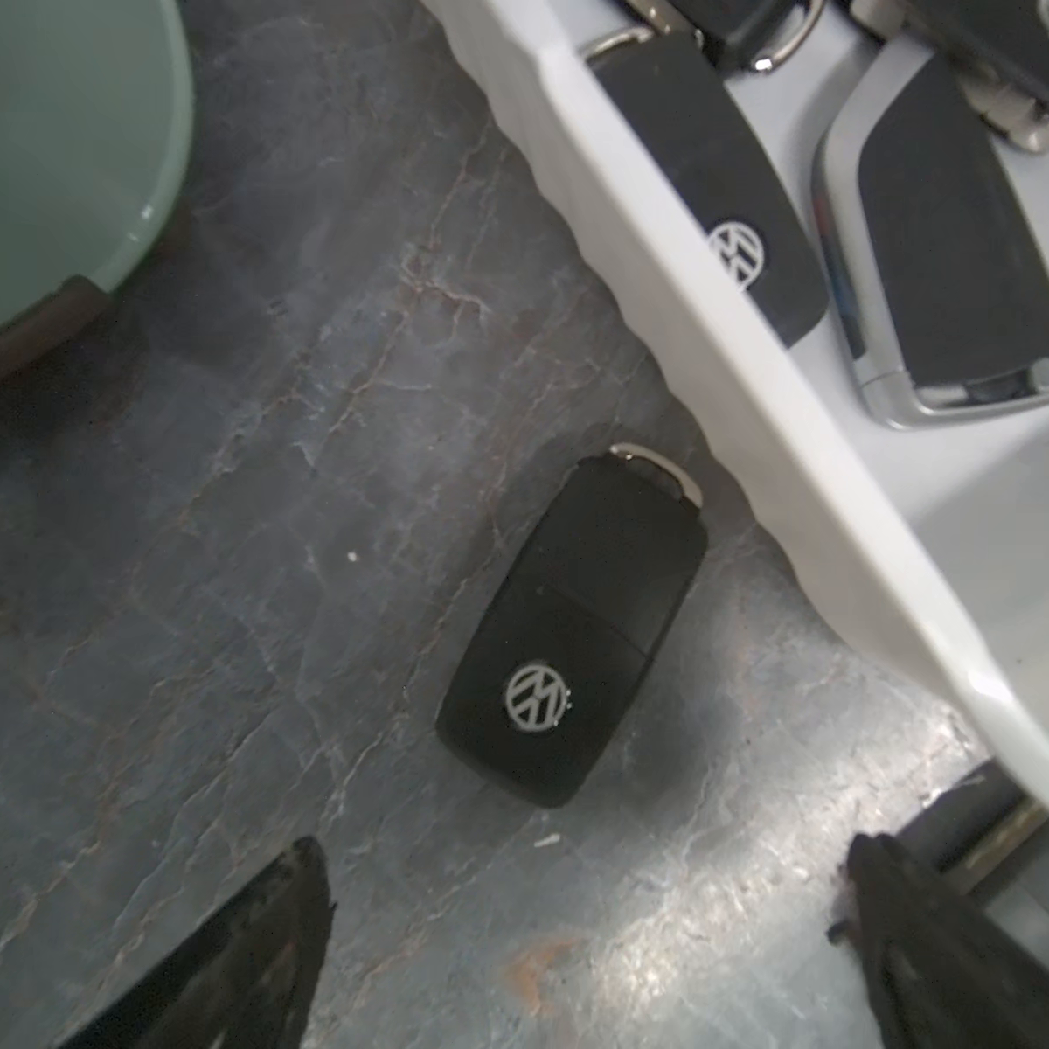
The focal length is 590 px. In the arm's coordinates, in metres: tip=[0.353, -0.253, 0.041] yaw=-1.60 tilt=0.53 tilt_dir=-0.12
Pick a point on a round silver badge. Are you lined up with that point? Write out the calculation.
Round silver badge: pixel (536, 697)
Where the gripper would land: (582, 785)
Error right in the image ≈ -0.009 m
Error up in the image ≈ 0.022 m
Image right, in the arm's axes = (cos(yaw), sin(yaw)) = (cos(-1.60), sin(-1.60)) = (-0.029, -1.000)
Image up, in the arm's axes = (-sin(yaw), cos(yaw)) = (1.000, -0.029)
Move = error right × image right + error up × image up = -0.009 × (-0.029, -1.000) + 0.022 × (1.000, -0.029) = (0.022, 0.008) m
New position = tip + move = (0.353, -0.253) + (0.022, 0.008) = (0.375, -0.245) m
Length of the move = √(0.022² + 0.008²) = 0.023 m
Lined up (within 0.02 m)? 0.023 ≥ 0.02, so no
